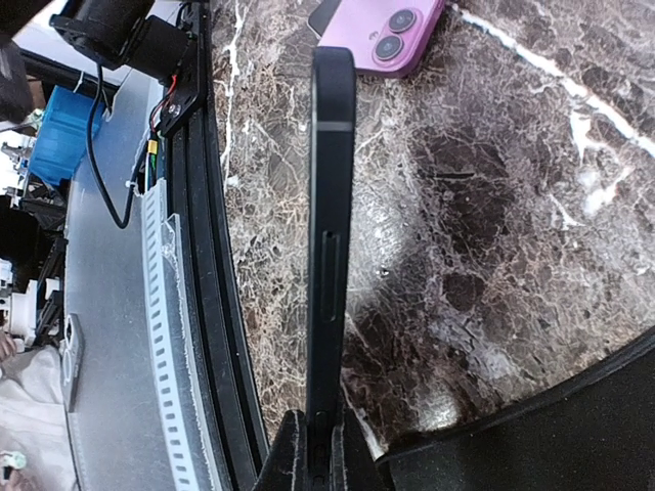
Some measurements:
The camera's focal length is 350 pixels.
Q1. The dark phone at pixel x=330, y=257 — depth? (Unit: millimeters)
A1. 64 millimeters

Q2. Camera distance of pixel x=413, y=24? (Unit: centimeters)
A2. 14.5 centimeters

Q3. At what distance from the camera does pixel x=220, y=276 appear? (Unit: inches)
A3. 9.0 inches

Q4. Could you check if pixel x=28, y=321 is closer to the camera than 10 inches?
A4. No

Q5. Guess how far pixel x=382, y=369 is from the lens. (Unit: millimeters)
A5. 147 millimeters

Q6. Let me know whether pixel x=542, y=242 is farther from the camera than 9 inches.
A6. No

